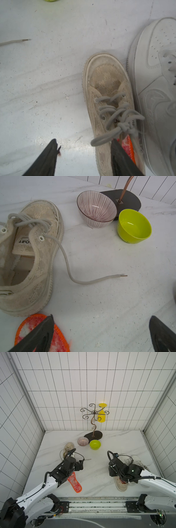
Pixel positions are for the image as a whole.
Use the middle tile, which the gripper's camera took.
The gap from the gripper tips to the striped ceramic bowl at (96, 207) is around 0.311 meters.
